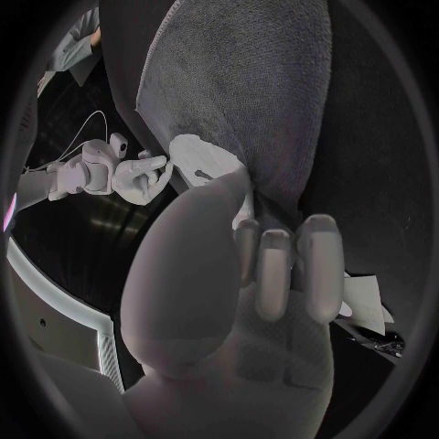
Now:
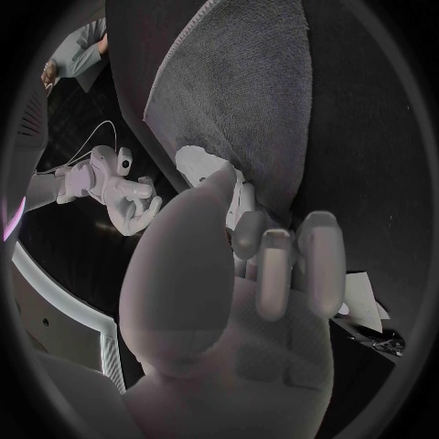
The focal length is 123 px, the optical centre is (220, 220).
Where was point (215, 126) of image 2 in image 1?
[212, 108]
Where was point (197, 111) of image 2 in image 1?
[191, 91]
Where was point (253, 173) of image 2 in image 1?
[258, 163]
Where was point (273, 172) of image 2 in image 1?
[280, 161]
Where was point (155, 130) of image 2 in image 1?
[147, 120]
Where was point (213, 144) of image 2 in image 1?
[210, 131]
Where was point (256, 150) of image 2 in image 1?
[261, 134]
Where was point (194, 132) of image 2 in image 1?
[188, 117]
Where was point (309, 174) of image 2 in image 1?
[325, 164]
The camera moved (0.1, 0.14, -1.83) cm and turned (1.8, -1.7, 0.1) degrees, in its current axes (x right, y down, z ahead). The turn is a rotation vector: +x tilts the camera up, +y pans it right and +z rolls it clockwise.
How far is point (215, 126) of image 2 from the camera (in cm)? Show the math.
Match in image 1: (212, 108)
Lens distortion: too large to triangulate
Depth ≈ 10.8 cm
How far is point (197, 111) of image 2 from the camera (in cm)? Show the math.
Match in image 1: (191, 91)
Lens distortion: too large to triangulate
Depth ≈ 10.7 cm
